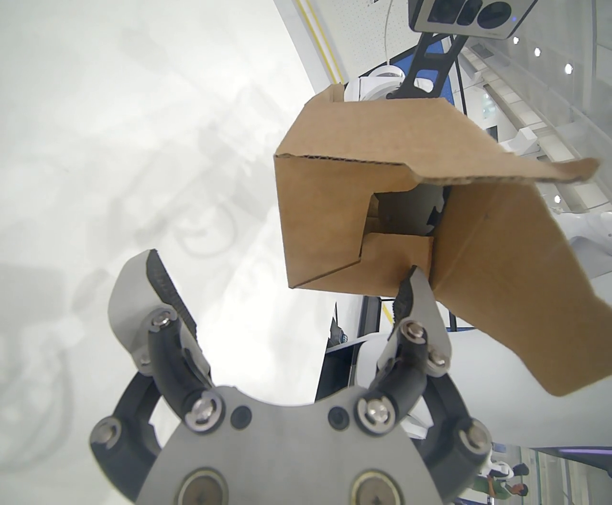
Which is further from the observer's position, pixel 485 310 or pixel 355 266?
pixel 355 266

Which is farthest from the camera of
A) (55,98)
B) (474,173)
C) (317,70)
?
(317,70)

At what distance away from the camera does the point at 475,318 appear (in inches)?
3.67

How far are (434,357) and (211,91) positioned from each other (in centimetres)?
36.5

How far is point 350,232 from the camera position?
101mm

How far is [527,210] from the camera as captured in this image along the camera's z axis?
0.206ft

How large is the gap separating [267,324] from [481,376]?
39.8 cm

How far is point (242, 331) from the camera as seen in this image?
28.5cm

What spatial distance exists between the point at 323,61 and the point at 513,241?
3042 millimetres

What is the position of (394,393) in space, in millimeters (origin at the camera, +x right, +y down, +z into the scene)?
(29, 39, 63)

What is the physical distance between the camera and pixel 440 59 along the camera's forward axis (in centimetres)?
17.1

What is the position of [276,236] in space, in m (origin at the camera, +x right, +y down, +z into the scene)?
(-0.025, -0.033, 0.370)

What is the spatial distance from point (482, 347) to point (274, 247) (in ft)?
1.425

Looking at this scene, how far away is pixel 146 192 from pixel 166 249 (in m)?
0.056

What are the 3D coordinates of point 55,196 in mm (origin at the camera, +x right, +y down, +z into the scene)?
(-172, -44, 154)

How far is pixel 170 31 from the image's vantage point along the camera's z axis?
0.810ft

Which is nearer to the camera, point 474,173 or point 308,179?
point 474,173

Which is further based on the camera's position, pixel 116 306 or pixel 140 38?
pixel 140 38

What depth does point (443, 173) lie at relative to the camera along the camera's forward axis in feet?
0.209

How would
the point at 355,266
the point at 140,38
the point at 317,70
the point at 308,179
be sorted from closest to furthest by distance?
1. the point at 308,179
2. the point at 355,266
3. the point at 140,38
4. the point at 317,70

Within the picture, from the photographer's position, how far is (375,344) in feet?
1.986

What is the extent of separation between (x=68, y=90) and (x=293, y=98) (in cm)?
40.7

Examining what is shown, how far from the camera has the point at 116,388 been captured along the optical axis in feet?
0.550
